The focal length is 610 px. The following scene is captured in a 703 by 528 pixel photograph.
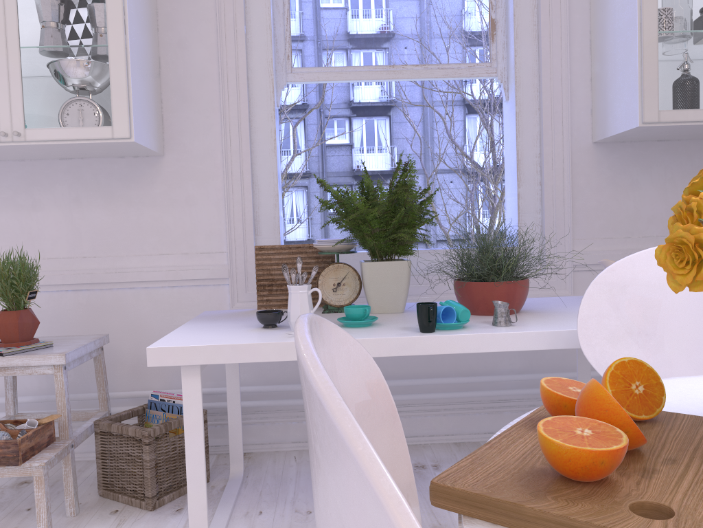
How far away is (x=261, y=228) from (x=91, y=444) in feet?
3.75

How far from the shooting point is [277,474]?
2.28 m

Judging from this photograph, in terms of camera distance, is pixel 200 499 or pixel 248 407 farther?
pixel 248 407

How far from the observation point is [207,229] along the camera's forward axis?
254cm

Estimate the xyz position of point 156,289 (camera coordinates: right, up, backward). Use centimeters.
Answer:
(-81, -11, -254)

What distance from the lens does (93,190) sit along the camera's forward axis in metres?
2.51

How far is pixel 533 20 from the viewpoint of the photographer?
258 cm

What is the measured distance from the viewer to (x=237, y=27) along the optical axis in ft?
8.20

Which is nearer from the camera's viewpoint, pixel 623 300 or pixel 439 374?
pixel 623 300

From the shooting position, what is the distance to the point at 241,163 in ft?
8.29

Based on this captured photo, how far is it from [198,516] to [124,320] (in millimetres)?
1164

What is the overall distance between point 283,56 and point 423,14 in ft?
2.10

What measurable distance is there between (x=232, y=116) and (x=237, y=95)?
9 centimetres

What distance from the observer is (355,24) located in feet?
8.73

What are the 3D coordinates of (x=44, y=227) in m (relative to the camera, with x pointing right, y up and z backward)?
(-1.27, 0.15, -2.51)

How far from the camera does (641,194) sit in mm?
2598

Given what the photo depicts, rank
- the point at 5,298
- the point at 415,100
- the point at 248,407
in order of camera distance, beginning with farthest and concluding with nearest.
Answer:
the point at 415,100
the point at 248,407
the point at 5,298

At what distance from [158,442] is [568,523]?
1.79 m

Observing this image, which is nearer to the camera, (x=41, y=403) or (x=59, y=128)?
(x=59, y=128)

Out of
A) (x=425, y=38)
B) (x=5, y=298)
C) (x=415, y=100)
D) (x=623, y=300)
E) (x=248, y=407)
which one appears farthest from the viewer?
(x=415, y=100)

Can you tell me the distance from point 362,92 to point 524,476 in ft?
18.3

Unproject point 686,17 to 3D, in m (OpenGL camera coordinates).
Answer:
(1.20, 0.88, -2.17)

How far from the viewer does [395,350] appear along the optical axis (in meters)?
1.56
